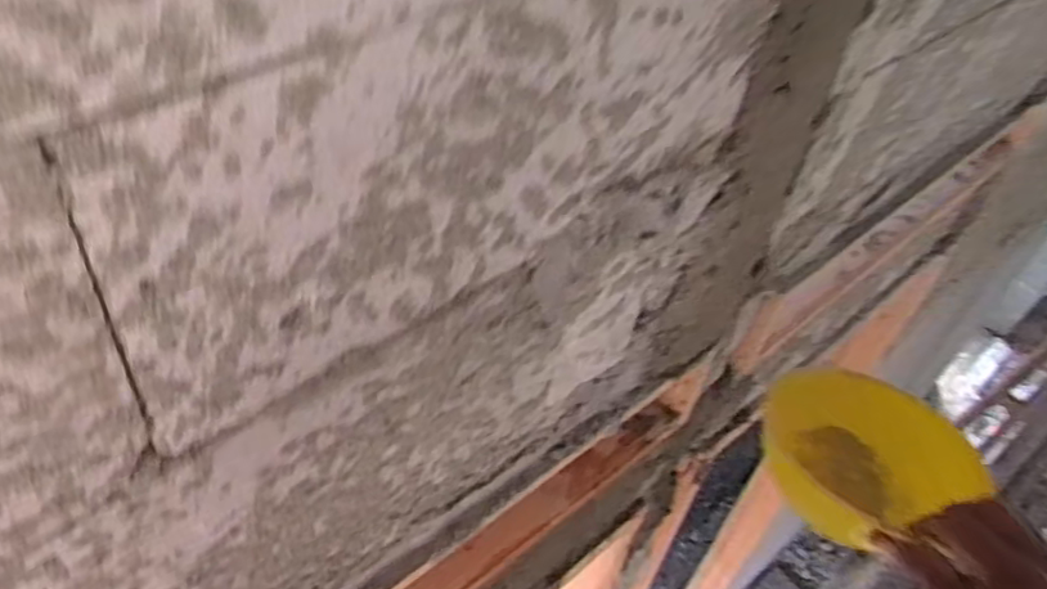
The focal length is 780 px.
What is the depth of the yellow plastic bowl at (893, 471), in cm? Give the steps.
Edge pixels: (762, 460), (983, 460)
Actual size ≈ 15.3 cm
Size in pixels = 983 − 762 = 221 px
Depth = focal length × actual size / size in pixels = 780 × 15.3 / 221 = 54.0 cm
